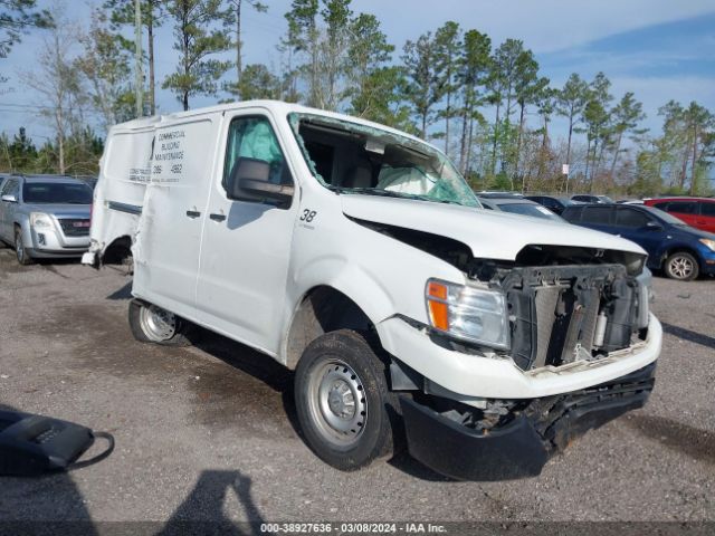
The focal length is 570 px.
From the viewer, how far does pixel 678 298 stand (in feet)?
32.7

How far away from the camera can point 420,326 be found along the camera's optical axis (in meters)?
2.84

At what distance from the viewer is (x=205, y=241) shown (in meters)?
4.45

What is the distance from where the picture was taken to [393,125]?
3472 centimetres

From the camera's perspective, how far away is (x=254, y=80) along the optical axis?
32688 mm

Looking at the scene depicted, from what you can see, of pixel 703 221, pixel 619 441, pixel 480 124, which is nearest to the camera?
pixel 619 441

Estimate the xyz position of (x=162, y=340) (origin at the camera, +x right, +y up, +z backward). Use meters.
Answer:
(-2.02, -0.75, -5.91)

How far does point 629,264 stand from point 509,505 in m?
1.66

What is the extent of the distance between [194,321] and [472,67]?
149 ft

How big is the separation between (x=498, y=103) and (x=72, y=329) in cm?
4775

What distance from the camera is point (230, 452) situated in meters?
3.70

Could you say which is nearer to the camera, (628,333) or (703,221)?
(628,333)

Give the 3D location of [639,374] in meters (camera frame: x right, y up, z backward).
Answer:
(1.67, -0.63, -3.37)

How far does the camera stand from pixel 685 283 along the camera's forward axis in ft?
39.4

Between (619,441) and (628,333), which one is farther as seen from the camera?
(619,441)

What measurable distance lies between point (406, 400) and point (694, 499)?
1933mm

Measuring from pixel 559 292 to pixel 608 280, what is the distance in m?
0.39

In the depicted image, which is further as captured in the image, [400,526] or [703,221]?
[703,221]

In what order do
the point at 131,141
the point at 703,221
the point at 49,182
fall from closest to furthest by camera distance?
the point at 131,141 → the point at 49,182 → the point at 703,221

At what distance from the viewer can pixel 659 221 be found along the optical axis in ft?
42.2

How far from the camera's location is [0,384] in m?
4.75

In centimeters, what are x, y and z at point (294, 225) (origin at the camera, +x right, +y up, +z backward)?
(-41, 28, -368)

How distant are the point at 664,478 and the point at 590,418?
3.47 ft
